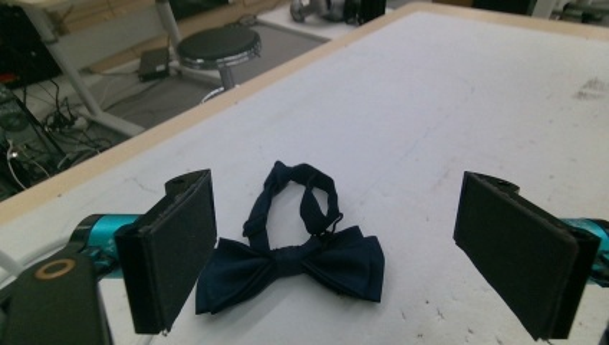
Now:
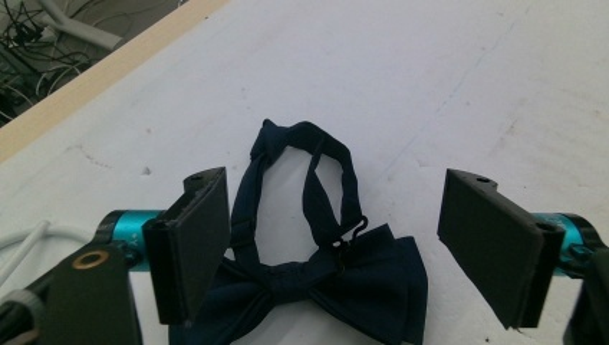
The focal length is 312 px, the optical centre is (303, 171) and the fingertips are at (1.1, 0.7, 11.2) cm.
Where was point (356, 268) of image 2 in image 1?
[336, 249]
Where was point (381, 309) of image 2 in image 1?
[351, 275]
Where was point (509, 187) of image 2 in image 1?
[444, 209]
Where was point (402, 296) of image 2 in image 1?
[366, 266]
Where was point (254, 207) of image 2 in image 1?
[266, 210]
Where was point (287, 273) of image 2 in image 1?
[288, 250]
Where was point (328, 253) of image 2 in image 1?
[316, 239]
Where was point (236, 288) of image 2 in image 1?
[250, 261]
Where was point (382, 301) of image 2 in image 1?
[352, 269]
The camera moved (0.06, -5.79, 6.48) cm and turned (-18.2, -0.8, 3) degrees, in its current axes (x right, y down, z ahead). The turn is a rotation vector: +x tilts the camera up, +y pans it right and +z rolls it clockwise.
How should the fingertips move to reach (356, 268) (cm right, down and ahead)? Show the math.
Match in image 1: (336, 249)
Lens distortion: small
Corrected for the turn = (336, 249) rotated by (18.2, 0.8, -3) degrees = (341, 146)
Disparity in y = 146 - 268 = -122 px
Pixels from centre = 146 - 171 = -25 px
Depth = (focal length * move down - pixels from centre * move ahead) / disparity = (312 * (-5.79) - (-25) * 6.48) / (-122) = (-1806.48 - (-162)) / (-122) = -1644.48 / (-122) = 13.5 cm
Right of the camera = (x - centre x) * depth / focal length = (356 - 303) * 13.5 / 312 = 2.3 cm
Down from the camera = (y - centre y) * depth / focal length = (268 - 171) * 13.5 / 312 = 4.2 cm
Offset = (right, down, depth) - fingertips = (2.3, 4.2, 13.5) - (1.1, 0.7, 11.2) = (1.2, 3.5, 2.3) cm
Between the fingers? no
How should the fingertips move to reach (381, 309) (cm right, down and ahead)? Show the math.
Match in image 1: (351, 275)
Lens distortion: small
Corrected for the turn = (351, 275) rotated by (18.2, 0.8, -3) degrees = (356, 170)
Disparity in y = 170 - 309 = -139 px
Pixels from centre = 170 - 171 = -1 px
Depth = (focal length * move down - pixels from centre * move ahead) / disparity = (312 * (-5.79) - (-1) * 6.48) / (-139) = (-1806.48 - (-6.48)) / (-139) = -1800 / (-139) = 12.9 cm
Right of the camera = (x - centre x) * depth / focal length = (381 - 303) * 12.9 / 312 = 3.2 cm
Down from the camera = (y - centre y) * depth / focal length = (309 - 171) * 12.9 / 312 = 5.7 cm
Offset = (right, down, depth) - fingertips = (3.2, 5.7, 12.9) - (1.1, 0.7, 11.2) = (2.1, 5.0, 1.7) cm
Between the fingers? no
